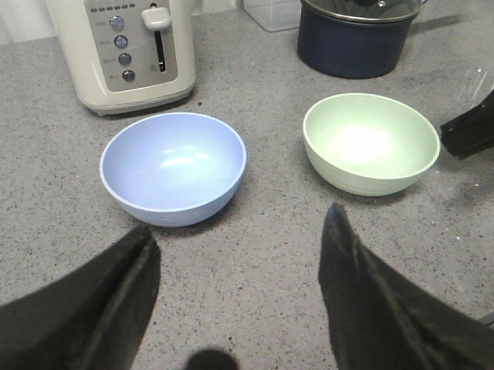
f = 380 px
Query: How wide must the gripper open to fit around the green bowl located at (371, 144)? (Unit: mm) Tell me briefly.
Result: I'd say 128 mm.
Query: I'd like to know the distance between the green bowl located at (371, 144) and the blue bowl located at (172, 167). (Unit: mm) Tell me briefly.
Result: Somewhere around 227 mm.
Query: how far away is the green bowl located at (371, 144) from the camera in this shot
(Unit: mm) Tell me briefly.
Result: The camera is 440 mm from the green bowl located at (371, 144).
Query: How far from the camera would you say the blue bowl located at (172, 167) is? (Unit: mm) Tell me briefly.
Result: That's 403 mm.
